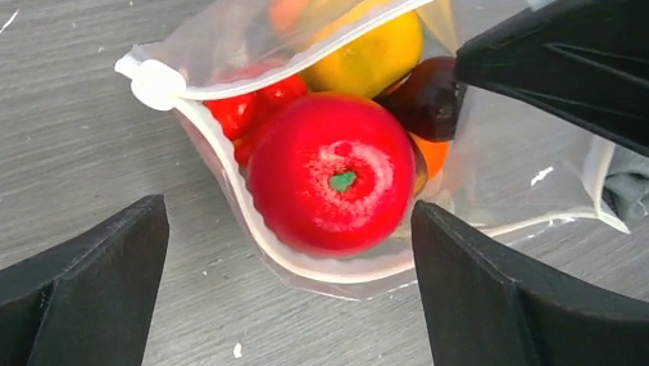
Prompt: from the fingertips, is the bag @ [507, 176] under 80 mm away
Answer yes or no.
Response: No

